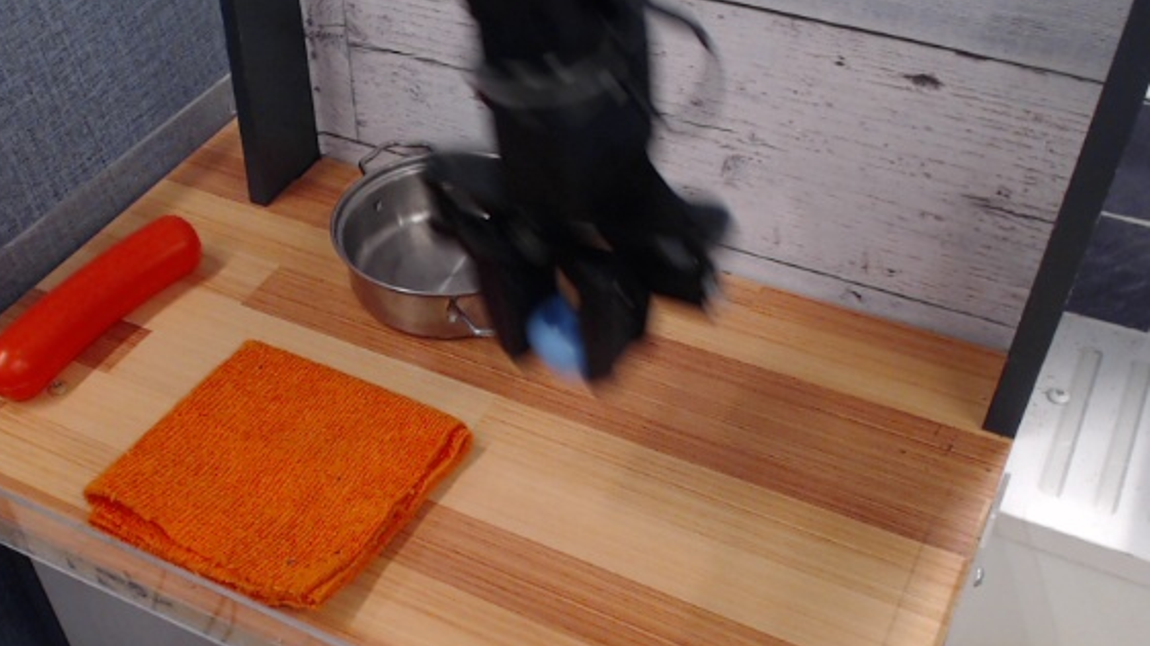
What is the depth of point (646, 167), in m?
0.355
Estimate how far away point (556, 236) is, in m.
0.368
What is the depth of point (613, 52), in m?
0.335
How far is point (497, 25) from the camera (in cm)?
31.6
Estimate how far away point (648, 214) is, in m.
0.340
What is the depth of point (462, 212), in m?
0.384
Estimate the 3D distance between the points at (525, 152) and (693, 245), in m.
0.052
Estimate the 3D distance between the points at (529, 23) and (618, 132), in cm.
5.1
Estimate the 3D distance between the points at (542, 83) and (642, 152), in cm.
5.6
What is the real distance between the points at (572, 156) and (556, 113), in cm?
1.4
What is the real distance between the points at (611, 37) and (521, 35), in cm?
2.5
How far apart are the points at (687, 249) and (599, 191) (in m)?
0.030
